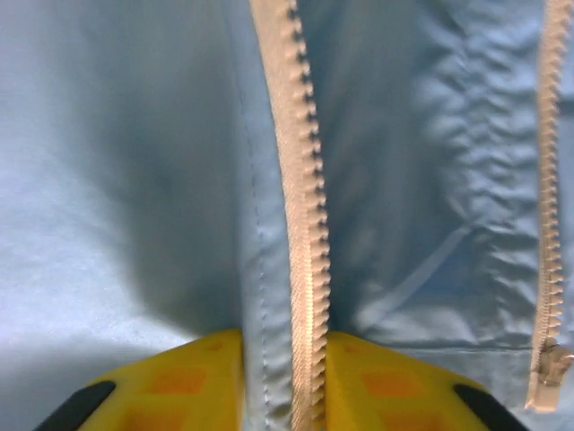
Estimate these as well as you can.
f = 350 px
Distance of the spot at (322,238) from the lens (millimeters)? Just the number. 89
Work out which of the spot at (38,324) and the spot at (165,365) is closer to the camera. spot at (165,365)
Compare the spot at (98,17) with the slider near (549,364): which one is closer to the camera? spot at (98,17)
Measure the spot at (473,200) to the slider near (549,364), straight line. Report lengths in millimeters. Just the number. 56
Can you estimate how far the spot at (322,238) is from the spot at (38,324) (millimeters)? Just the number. 78
